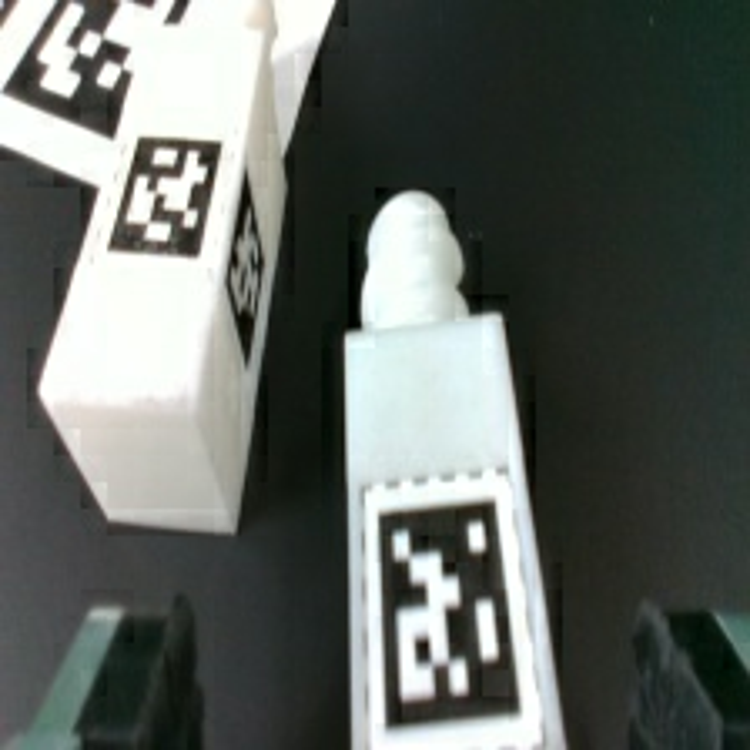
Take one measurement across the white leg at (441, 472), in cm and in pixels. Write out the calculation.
Actual size ≈ 2.8 cm
Edge pixels: (350, 475), (521, 471)
Size in pixels = √((521 − 350)² + (475 − 471)²) = 171 px
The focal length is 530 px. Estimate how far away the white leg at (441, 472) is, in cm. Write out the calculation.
Depth = focal length × actual size / size in pixels = 530 × 2.8 / 171 = 8.7 cm
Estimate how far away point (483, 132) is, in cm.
16.2
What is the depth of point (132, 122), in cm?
12.1
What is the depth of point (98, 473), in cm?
10.8
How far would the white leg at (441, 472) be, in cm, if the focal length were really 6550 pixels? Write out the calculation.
Depth = focal length × actual size / size in pixels = 6550 × 2.8 / 171 = 107.3 cm
